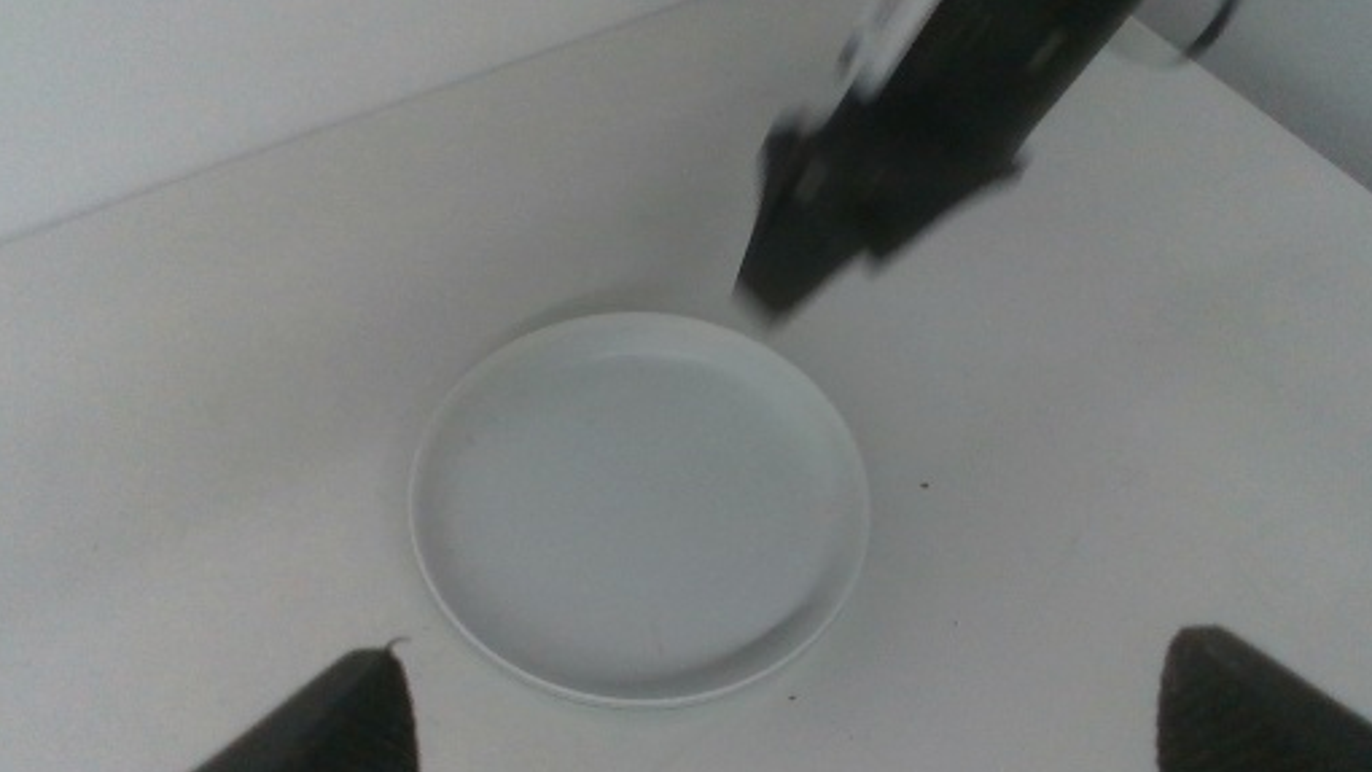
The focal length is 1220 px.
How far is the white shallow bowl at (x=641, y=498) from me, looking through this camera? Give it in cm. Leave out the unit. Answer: 54.4
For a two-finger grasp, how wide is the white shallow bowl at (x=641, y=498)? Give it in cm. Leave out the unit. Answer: 19.6
